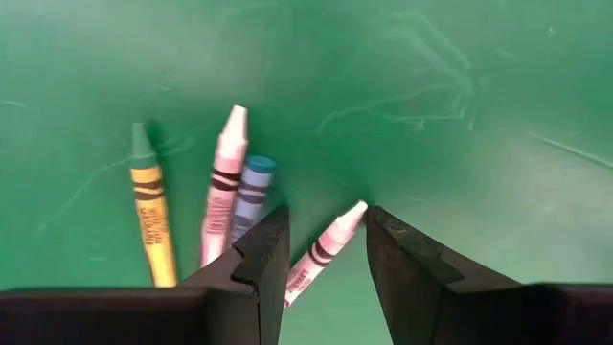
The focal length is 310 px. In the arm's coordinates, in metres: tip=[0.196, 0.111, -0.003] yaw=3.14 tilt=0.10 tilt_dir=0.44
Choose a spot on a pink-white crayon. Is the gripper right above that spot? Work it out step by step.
Pink-white crayon: pixel (324, 254)
Going straight down, the gripper lands at: (336, 224)
Gap right in the image ≈ -0.004 m
Gap up in the image ≈ -0.011 m
Image right, in the arm's axes = (cos(yaw), sin(yaw)) = (cos(3.14), sin(3.14)) = (-1.000, 0.002)
Image up, in the arm's axes = (-sin(yaw), cos(yaw)) = (-0.002, -1.000)
Move = gap right × image right + gap up × image up = -0.004 × (-1.000, 0.002) + (-0.011) × (-0.002, -1.000) = (0.004, 0.011) m
New position = tip + move = (0.196, 0.111) + (0.004, 0.011) = (0.200, 0.122) m
Distance to move = √(0.004² + 0.011²) = 0.012 m
Lined up (within 0.02 m)? 0.012 < 0.02, so yes
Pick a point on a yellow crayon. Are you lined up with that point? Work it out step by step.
Yellow crayon: pixel (149, 213)
Going straight down, the gripper lands at: (336, 224)
Gap right in the image ≈ -0.063 m
Gap up in the image ≈ 0.006 m
Image right, in the arm's axes = (cos(yaw), sin(yaw)) = (cos(3.14), sin(3.14)) = (-1.000, 0.002)
Image up, in the arm's axes = (-sin(yaw), cos(yaw)) = (-0.002, -1.000)
Move = gap right × image right + gap up × image up = -0.063 × (-1.000, 0.002) + 0.006 × (-0.002, -1.000) = (0.063, -0.006) m
New position = tip + move = (0.196, 0.111) + (0.063, -0.006) = (0.259, 0.105) m
Distance to move = √(0.063² + (-0.006)²) = 0.063 m
Lined up (within 0.02 m)? 0.063 ≥ 0.02, so no
